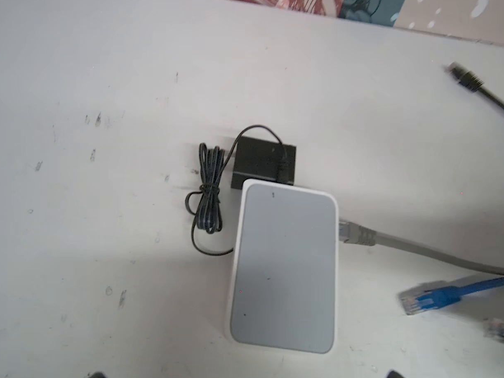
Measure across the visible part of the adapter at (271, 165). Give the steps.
Actual span ≈ 4.8 cm
Edge pixels: (233, 162), (294, 168)
Span in the image = √((294 − 233)² + (168 − 162)²) = 61 px
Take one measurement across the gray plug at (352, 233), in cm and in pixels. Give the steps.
Actual span ≈ 2.9 cm
Edge pixels: (339, 229), (375, 240)
Span in the image = √((375 − 339)² + (240 − 229)²) = 38 px
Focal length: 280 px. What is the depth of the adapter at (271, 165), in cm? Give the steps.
Distance = focal length × actual span ÷ span in the image = 280 × 4.8 ÷ 61 = 22.0 cm
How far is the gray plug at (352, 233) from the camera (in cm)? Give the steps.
Distance = focal length × actual span ÷ span in the image = 280 × 2.9 ÷ 38 = 21.4 cm
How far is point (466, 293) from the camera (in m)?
0.215
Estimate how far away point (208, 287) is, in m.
0.197
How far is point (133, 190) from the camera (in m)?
0.222
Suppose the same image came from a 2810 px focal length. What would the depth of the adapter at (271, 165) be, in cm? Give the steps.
Distance = focal length × actual span ÷ span in the image = 2810 × 4.8 ÷ 61 = 221.1 cm
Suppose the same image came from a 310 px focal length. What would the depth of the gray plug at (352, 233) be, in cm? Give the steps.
Distance = focal length × actual span ÷ span in the image = 310 × 2.9 ÷ 38 = 23.7 cm
